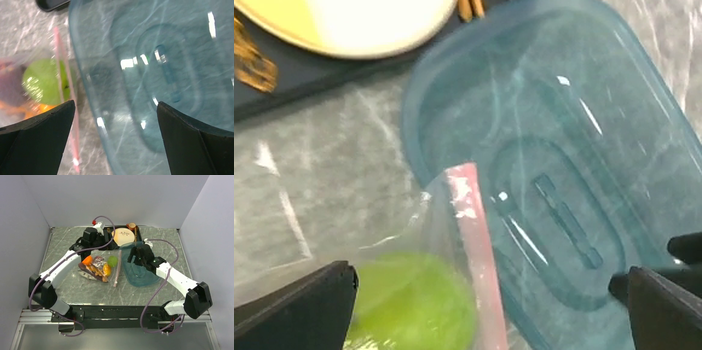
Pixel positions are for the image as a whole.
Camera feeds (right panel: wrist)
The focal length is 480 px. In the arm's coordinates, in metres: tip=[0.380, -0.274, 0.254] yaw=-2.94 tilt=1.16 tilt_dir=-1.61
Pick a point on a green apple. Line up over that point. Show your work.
Green apple: pixel (408, 312)
Spot straight below the gripper: (389, 293)
Error right in the image: about 0.010 m
Error up in the image: about -0.010 m
Image right, in the arm's axes = (cos(yaw), sin(yaw)) = (cos(-2.94), sin(-2.94)) = (-0.980, -0.200)
Image up, in the arm's axes = (-sin(yaw), cos(yaw)) = (0.200, -0.980)
Move = error right * image right + error up * image up = 0.010 * (-0.980, -0.200) + (-0.010) * (0.200, -0.980) = (-0.012, 0.008) m
Target = tip + move = (0.380, -0.274) + (-0.012, 0.008) = (0.368, -0.266) m
Length of the move = sqrt((-0.012)^2 + 0.008^2) = 0.014 m
Lined up before the move (within 0.02 m)? 0.014 < 0.02, so yes
